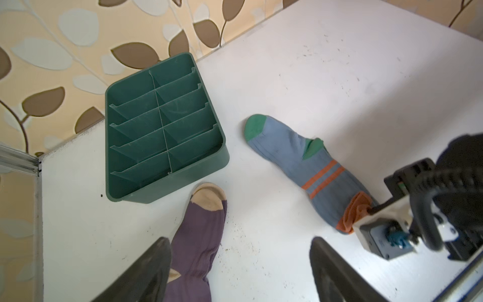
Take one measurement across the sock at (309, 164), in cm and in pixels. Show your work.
True size ≈ 9.2 cm
Edge pixels: (293, 181), (325, 148)
Size in pixels = √((325 − 293)² + (181 − 148)²) = 46 px
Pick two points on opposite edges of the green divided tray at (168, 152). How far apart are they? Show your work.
True size ≈ 23.3 cm
Edge pixels: (106, 152), (212, 108)
Size in pixels = √((212 − 106)² + (152 − 108)²) = 115 px
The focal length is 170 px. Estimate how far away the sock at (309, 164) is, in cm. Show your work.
Distance from the camera = focal length × true size / size in pixels = 170 × 9.2 / 46 = 34.0 cm
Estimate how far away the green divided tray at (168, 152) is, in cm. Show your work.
Distance from the camera = focal length × true size / size in pixels = 170 × 23.3 / 115 = 34.4 cm
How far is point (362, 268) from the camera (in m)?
0.268
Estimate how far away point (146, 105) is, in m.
0.432
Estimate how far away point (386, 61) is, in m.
0.425
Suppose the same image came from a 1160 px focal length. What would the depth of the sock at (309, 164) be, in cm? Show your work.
Distance from the camera = focal length × true size / size in pixels = 1160 × 9.2 / 46 = 232.0 cm
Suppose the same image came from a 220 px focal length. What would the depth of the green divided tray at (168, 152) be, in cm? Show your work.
Distance from the camera = focal length × true size / size in pixels = 220 × 23.3 / 115 = 44.6 cm
